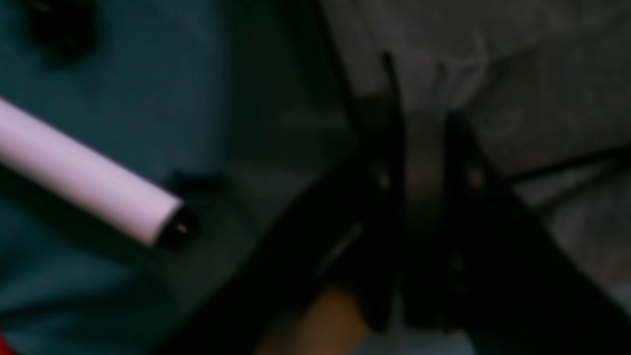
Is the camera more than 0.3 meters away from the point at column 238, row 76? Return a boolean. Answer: False
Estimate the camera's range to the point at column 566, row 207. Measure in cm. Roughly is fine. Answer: Around 15 centimeters.
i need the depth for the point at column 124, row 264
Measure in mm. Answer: Around 192 millimeters.
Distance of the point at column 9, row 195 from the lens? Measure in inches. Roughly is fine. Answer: Around 8 inches.
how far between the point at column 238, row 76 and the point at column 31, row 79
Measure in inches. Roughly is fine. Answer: Around 3 inches.
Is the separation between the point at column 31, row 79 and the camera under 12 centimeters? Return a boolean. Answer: False
